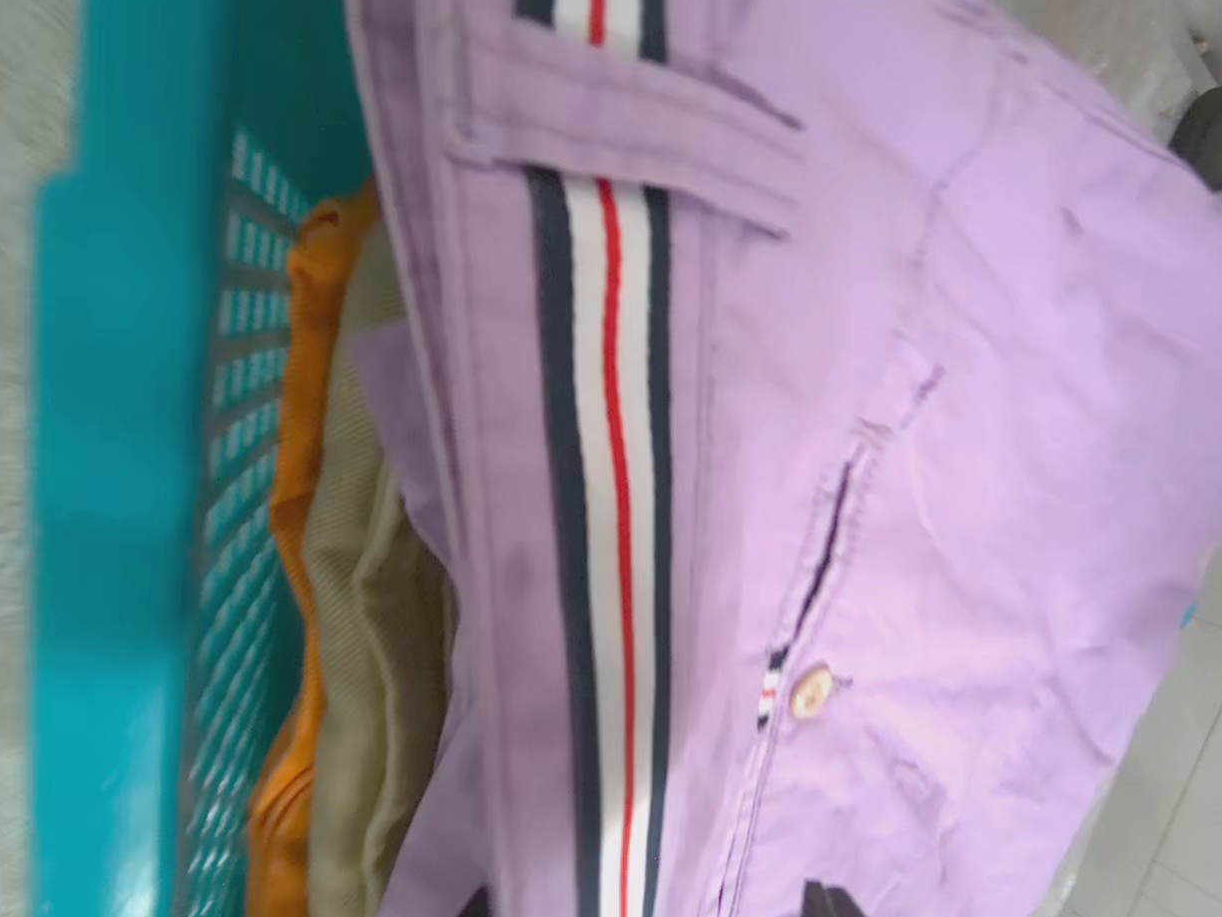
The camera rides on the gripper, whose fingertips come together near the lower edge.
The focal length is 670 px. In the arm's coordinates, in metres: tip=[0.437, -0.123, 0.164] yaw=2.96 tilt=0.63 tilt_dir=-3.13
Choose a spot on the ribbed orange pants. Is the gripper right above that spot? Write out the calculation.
Ribbed orange pants: at (296, 422)
Where the gripper would land: (588, 770)
Offset right in the picture ~ -0.027 m
Offset up in the picture ~ 0.049 m
Picture right, in the arm's axes = (cos(yaw), sin(yaw)) = (cos(2.96), sin(2.96)) = (-0.984, 0.181)
Picture up, in the arm's axes = (-sin(yaw), cos(yaw)) = (-0.181, -0.984)
Move = offset right * picture right + offset up * picture up = -0.027 * (-0.984, 0.181) + 0.049 * (-0.181, -0.984) = (0.018, -0.053) m
Goal = tip + move = (0.437, -0.123) + (0.018, -0.053) = (0.455, -0.176) m
Length of the move = sqrt(0.018**2 + (-0.053)**2) = 0.056 m
Lined up (within 0.02 m)? 0.056 >= 0.02, so no
